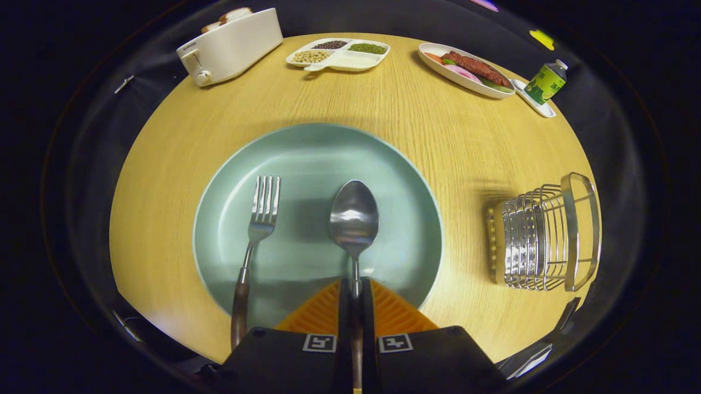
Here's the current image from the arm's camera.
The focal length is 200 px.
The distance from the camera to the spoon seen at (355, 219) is 15.0cm.
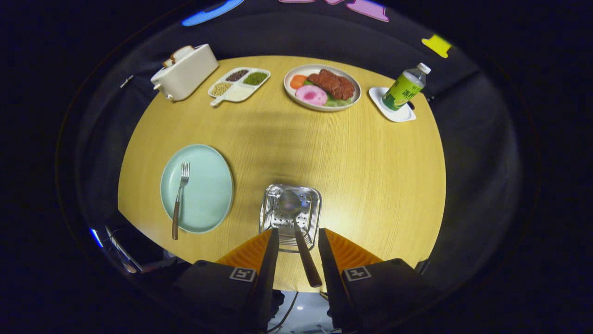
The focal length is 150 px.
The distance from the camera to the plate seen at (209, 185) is 27.9cm.
